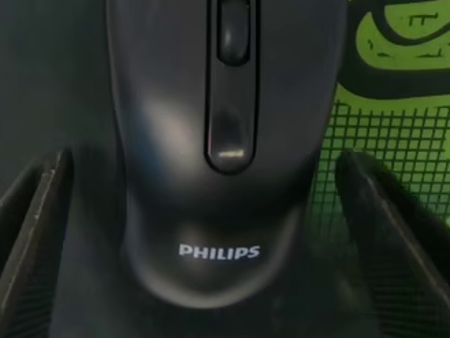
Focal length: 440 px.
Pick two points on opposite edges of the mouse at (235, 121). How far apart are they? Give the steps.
Actual size ≈ 4.8 cm
Edges: (116, 121), (327, 121)
Size in the image = 327 - 116 = 211 px
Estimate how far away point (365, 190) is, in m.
0.104
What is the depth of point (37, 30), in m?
0.123
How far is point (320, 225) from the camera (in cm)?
14.8
